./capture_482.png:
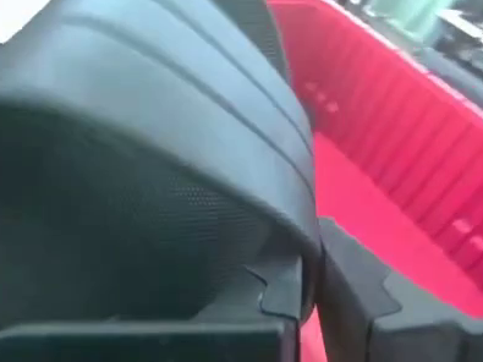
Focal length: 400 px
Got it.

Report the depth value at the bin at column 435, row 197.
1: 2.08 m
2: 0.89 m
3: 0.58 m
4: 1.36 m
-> 3
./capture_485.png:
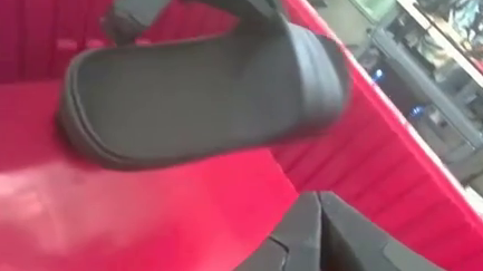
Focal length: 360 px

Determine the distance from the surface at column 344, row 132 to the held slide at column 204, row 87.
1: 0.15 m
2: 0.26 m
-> 2
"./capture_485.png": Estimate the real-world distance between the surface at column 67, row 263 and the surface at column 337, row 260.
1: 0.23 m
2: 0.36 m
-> 2
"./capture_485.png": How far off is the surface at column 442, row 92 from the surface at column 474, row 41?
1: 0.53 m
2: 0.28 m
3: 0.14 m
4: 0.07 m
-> 1
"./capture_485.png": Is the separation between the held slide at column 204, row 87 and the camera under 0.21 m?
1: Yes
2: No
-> 2
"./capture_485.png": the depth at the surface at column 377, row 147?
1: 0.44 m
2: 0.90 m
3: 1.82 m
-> 1
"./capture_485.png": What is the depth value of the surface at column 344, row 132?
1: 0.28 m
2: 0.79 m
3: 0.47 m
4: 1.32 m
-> 3
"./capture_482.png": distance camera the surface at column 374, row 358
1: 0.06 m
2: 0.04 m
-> 1
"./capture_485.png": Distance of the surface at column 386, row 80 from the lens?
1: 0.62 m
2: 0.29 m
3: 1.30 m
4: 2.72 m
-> 4
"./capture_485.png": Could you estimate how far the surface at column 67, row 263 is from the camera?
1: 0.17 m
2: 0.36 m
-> 2
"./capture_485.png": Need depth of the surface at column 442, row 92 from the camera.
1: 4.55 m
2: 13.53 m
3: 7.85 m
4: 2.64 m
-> 4
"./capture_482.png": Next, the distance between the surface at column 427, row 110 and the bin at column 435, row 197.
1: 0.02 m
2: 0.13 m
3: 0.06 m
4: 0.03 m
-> 2
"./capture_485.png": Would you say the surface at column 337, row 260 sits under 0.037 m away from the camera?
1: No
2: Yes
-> 1
